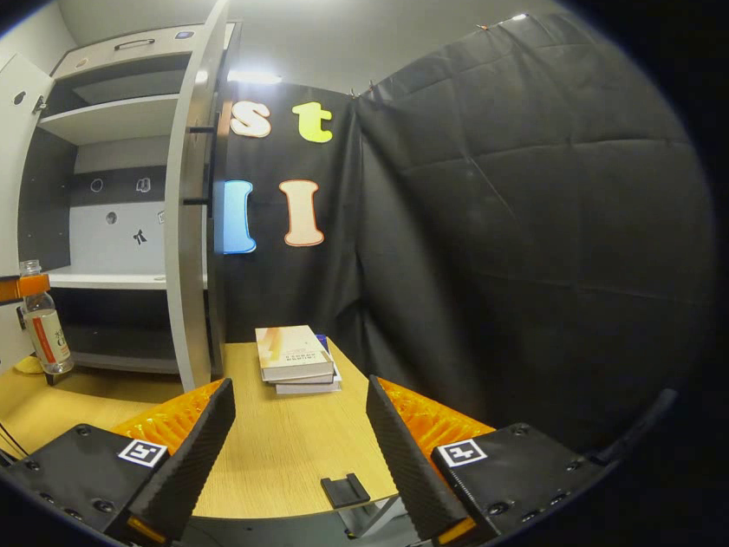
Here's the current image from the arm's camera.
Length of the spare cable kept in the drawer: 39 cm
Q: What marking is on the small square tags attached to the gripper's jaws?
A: A black-and-white pixel-like marker pattern
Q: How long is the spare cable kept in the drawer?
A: The spare cable kept in the drawer is 39 cm long.
Q: Which one is closer to the lens, point (250, 397) or the tabletop at pixel (274, 459), in this image?
A: tabletop at pixel (274, 459)
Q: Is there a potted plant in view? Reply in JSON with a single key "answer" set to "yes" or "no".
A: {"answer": "no"}
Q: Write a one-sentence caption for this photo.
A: A gripper reaches over a wooden table with a stack of books, beside an open cabinet and a dark curtain with colourful letters.
